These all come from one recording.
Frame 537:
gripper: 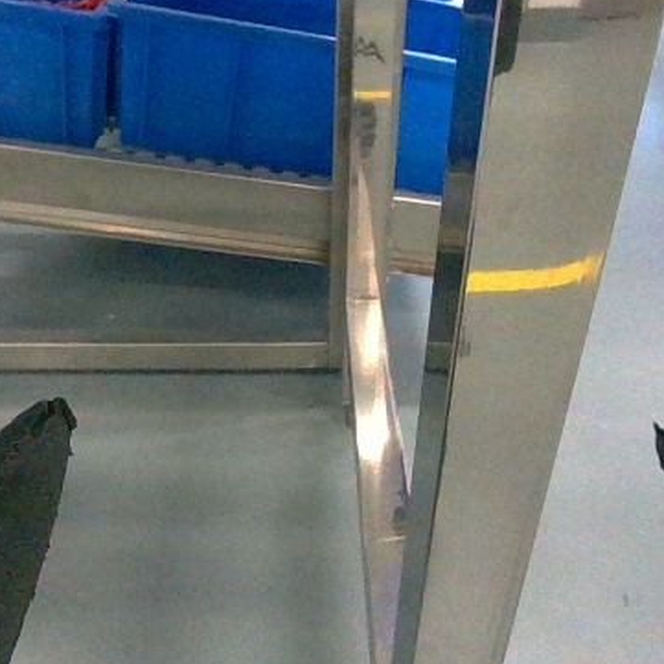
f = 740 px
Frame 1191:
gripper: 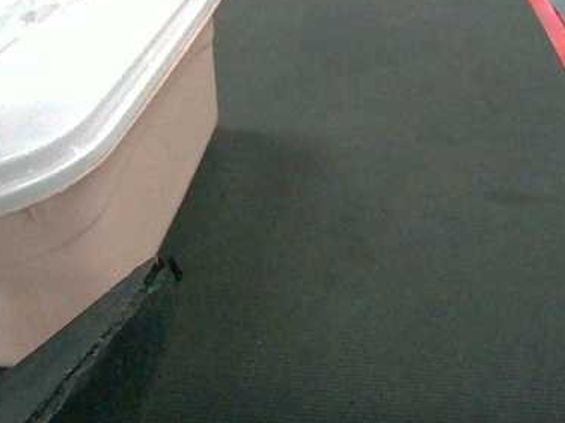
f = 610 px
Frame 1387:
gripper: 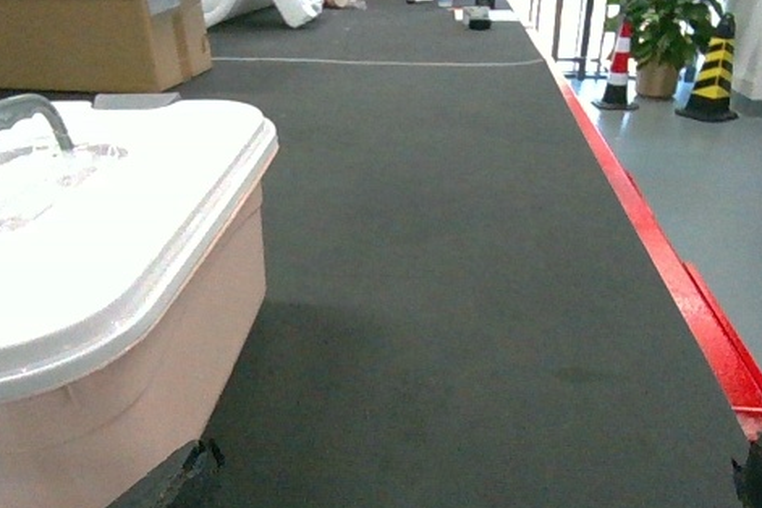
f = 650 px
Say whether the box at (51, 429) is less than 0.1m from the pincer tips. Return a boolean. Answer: False
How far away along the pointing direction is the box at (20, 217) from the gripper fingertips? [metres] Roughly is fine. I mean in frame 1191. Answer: 0.13
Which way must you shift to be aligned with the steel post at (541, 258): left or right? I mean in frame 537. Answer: right
